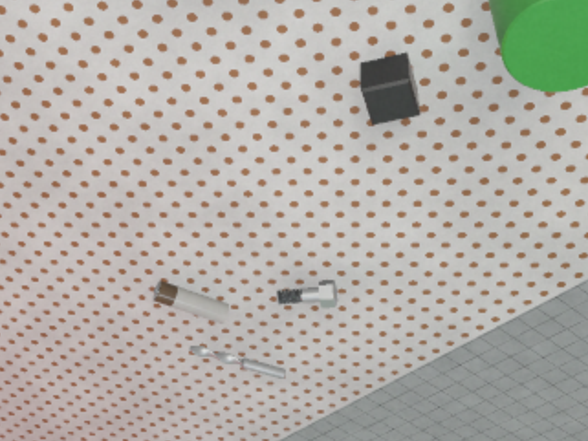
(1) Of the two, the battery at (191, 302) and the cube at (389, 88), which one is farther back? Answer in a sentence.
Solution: Between the battery at (191, 302) and the cube at (389, 88), the greater distance from the camera belongs to the battery.
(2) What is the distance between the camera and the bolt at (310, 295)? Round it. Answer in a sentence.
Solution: The distance between the lens and the bolt at (310, 295) is 58 centimeters.
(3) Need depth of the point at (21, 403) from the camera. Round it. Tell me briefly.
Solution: The depth of the point at (21, 403) is 72 centimeters.
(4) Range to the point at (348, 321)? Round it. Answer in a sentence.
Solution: The distance from the camera to the point at (348, 321) is 62 centimeters.
